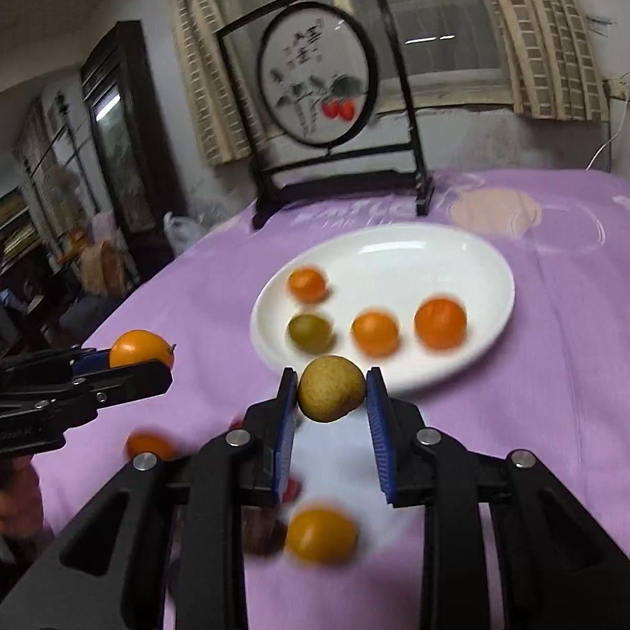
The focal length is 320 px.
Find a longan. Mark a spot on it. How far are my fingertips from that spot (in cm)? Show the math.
Where the fingertips would meet: pixel (337, 384), depth: about 12.9 cm
Longan: pixel (332, 389), depth: about 11.1 cm
Ahead = object depth - fingertip depth = 11.1 - 12.9 = -1.8 cm
Right of the fingertips: about -0.2 cm
Down from the fingertips: about -0.4 cm
Distance = sqrt(ahead^2 + right^2 + down^2) = sqrt((-1.8)^2 + (-0.2)^2 + (-0.4)^2) = 1.9 cm
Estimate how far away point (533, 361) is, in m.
0.212
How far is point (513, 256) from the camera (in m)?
0.333
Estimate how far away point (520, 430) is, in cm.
17.1
